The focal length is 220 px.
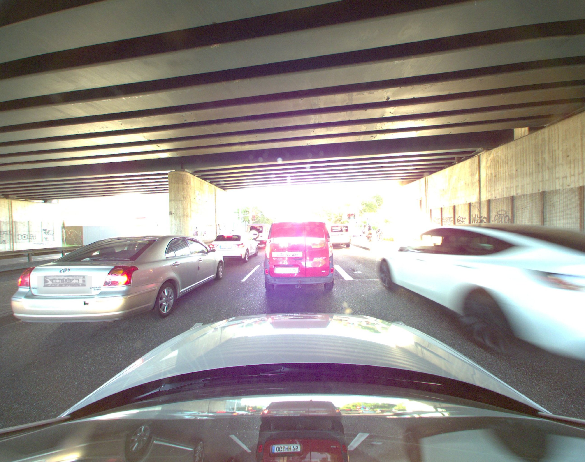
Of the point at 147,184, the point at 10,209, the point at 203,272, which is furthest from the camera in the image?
the point at 10,209

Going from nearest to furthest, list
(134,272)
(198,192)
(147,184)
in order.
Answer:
1. (134,272)
2. (198,192)
3. (147,184)

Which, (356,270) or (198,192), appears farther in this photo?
(198,192)

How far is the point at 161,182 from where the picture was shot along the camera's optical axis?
16.7 metres

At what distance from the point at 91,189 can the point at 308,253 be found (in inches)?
900

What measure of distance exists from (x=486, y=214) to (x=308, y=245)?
961 cm

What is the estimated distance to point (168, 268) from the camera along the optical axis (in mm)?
3969

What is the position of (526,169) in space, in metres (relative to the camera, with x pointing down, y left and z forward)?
(-2.18, -8.51, 8.09)

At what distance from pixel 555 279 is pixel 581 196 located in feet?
25.0

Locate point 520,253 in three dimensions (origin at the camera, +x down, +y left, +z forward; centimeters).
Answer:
(27, -258, 253)

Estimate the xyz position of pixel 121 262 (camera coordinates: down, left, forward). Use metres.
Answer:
(0.49, 2.64, 3.30)

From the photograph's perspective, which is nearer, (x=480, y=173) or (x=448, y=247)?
(x=448, y=247)

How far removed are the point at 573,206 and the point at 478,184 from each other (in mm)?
3817

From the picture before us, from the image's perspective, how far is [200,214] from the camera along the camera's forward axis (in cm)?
1420

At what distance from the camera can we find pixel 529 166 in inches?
314

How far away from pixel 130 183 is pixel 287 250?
18.1m

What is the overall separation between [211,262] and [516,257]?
5.94 metres

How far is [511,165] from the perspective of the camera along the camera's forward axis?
28.5 ft

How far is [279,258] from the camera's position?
5.18 metres

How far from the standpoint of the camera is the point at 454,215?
1185 centimetres

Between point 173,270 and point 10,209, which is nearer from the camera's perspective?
point 173,270

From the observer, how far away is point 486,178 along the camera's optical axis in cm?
989

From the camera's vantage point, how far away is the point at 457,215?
11729 mm
